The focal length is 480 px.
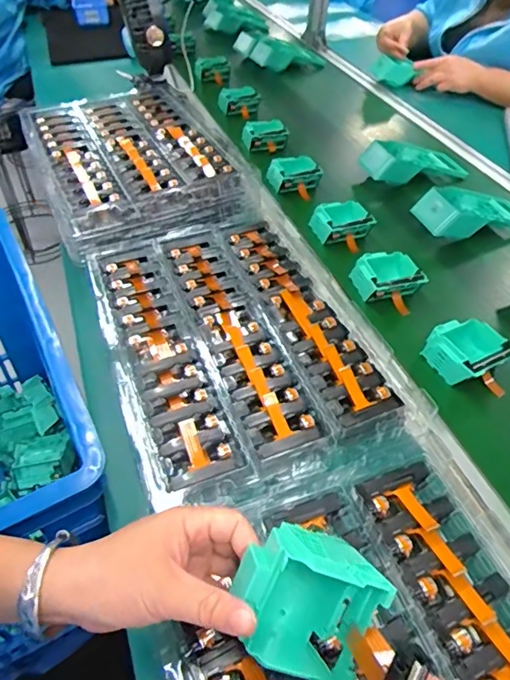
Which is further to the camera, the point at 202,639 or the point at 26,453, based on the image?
the point at 26,453

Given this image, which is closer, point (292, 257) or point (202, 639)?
point (202, 639)

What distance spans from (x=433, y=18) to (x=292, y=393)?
127.6 cm

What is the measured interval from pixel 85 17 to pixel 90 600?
157.7 centimetres

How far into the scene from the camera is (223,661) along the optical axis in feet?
1.043

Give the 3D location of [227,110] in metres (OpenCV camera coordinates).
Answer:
(-0.058, -0.484, 1.012)

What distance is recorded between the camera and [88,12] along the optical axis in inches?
53.93

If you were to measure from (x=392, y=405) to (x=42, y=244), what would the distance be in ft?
6.031

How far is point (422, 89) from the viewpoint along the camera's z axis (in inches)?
45.43

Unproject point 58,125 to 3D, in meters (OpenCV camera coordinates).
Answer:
(-0.319, -0.350, 0.782)

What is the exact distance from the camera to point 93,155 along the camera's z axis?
0.716 m

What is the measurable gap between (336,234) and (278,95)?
31.49 inches

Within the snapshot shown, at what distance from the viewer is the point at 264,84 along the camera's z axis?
1.278 m

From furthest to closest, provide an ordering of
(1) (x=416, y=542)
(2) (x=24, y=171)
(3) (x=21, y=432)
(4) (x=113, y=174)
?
(2) (x=24, y=171) > (3) (x=21, y=432) > (4) (x=113, y=174) > (1) (x=416, y=542)

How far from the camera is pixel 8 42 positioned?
1.286 metres

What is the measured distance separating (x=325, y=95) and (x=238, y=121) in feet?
1.469

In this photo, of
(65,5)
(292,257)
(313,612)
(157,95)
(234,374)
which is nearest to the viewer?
(313,612)

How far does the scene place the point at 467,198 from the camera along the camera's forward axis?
2.543 ft

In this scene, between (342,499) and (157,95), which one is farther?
(157,95)

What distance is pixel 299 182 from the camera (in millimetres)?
801

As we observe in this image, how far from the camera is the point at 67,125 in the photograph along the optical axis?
0.780m

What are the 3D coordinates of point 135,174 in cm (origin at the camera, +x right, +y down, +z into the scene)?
(-16.9, -23.4, 67.8)

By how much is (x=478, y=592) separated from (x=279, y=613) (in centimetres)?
15.5
